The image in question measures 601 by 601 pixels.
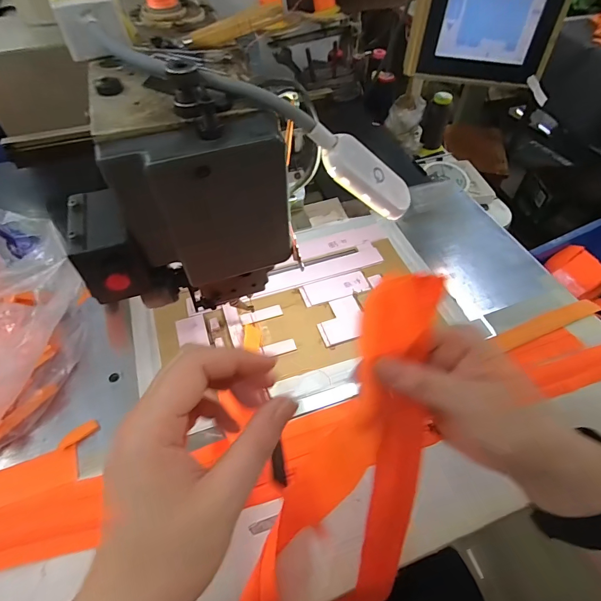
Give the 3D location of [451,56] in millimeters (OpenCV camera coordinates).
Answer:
(190, -307, 467)

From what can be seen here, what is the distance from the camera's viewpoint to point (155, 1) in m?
0.298

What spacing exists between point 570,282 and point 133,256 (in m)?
0.870

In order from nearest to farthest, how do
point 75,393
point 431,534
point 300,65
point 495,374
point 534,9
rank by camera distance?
point 495,374
point 431,534
point 75,393
point 534,9
point 300,65

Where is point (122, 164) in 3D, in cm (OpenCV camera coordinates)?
(-9.8, -7.5, 20.4)

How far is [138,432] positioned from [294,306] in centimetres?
28.6

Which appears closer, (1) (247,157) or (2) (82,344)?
(1) (247,157)

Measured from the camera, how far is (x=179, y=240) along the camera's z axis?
0.237 metres

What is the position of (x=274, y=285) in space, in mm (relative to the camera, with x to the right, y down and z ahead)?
(-32, -18, 456)

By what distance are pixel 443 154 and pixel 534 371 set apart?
612mm

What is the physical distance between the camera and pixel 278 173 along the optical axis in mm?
228

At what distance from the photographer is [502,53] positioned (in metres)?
0.462

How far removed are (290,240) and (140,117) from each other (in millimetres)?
122

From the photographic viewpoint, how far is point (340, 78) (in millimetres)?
796

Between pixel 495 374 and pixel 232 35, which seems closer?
pixel 495 374

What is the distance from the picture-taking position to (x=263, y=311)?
419 millimetres

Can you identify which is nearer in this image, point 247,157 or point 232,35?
point 247,157

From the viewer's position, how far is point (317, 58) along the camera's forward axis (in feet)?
3.027

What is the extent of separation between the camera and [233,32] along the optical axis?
256mm

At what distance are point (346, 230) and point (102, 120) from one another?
336 millimetres

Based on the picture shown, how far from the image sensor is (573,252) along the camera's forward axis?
81.9cm

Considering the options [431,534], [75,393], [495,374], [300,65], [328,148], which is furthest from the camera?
[300,65]

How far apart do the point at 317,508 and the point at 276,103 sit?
0.843 ft
